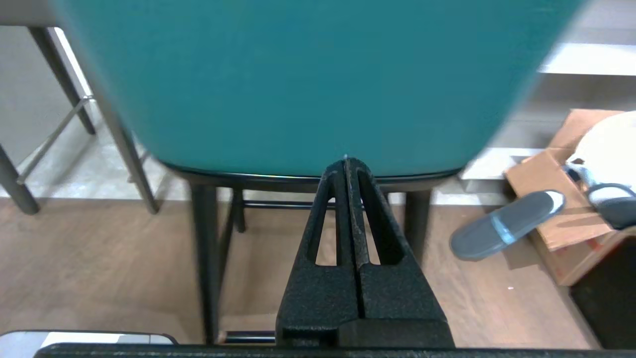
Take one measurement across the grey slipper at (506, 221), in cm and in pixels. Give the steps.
True size ≈ 9.9 cm
Endpoints: (500, 208), (516, 240)
Apparent size = √((516 - 500)² + (240 - 208)²) = 36 px
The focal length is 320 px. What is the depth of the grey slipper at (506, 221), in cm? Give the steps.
Depth = focal length × true size / apparent size = 320 × 9.9 / 36 = 88.0 cm
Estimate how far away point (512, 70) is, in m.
0.22
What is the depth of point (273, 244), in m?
0.93
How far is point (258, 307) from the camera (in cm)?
79.3
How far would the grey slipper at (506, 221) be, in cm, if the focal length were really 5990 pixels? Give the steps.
Depth = focal length × true size / apparent size = 5990 × 9.9 / 36 = 1647.2 cm
